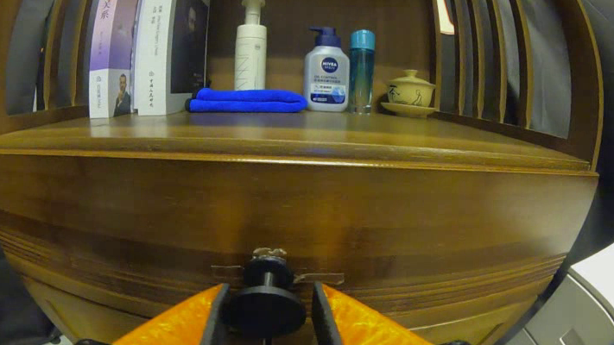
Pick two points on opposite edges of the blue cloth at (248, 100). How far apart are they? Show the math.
Actual size ~ 13.1 cm
Opposite edges: (192, 100), (304, 100)
Size in the image = 304 - 192 = 112 px
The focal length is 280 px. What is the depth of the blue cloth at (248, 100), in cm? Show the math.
Distance = focal length * actual size / size in the image = 280 * 13.1 / 112 = 32.8 cm
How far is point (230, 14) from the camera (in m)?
0.41
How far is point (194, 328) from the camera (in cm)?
9.8
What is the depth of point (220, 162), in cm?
13.3
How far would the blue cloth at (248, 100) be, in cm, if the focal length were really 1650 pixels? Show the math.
Distance = focal length * actual size / size in the image = 1650 * 13.1 / 112 = 193.0 cm
